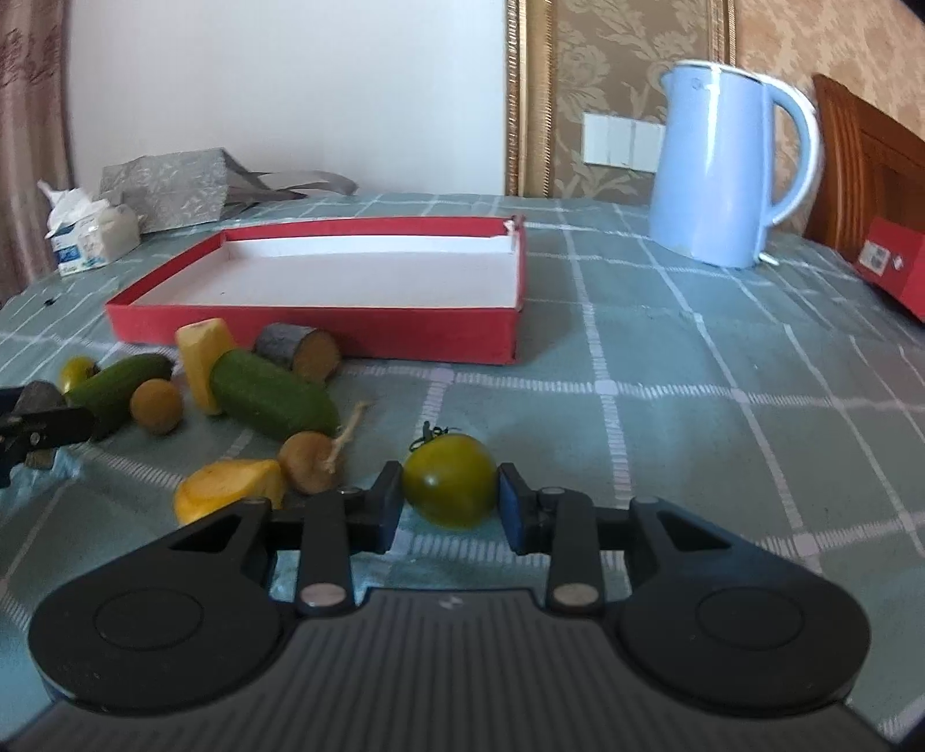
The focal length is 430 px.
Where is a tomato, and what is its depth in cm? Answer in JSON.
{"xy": [450, 489], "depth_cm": 12.5}
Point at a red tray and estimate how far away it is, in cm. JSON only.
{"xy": [324, 321], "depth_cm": 23.2}
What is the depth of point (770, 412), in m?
0.201
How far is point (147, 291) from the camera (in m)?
0.309
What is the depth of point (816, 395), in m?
0.210
